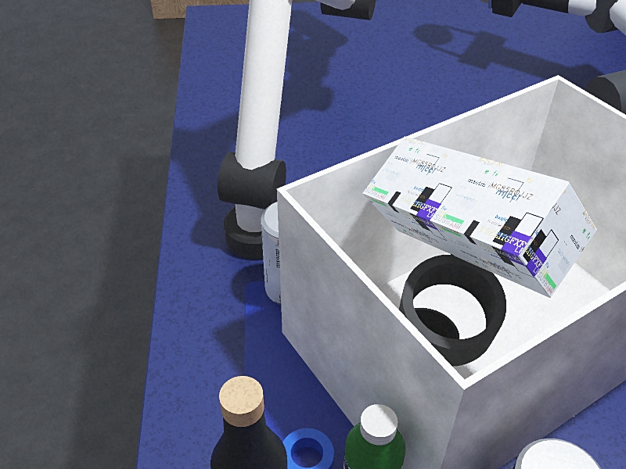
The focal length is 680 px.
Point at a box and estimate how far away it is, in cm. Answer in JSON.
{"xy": [483, 213], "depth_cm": 55.9}
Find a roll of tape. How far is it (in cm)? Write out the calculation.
Position in the image: (468, 281)
Edges: (419, 264), (492, 340)
Span in the image = √((492 − 419)² + (340 − 264)²) = 105 px
Real span ≈ 9.6 cm
Depth = focal length × real span / span in the image = 680 × 9.6 / 105 = 62.2 cm
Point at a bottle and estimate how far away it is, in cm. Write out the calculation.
Position in the image: (375, 441)
Edges: (347, 436), (401, 436)
Span in the image = 401 − 347 = 54 px
Real span ≈ 4.6 cm
Depth = focal length × real span / span in the image = 680 × 4.6 / 54 = 57.9 cm
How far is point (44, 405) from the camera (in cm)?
155.7
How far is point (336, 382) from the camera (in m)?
0.698
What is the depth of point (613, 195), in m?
0.775
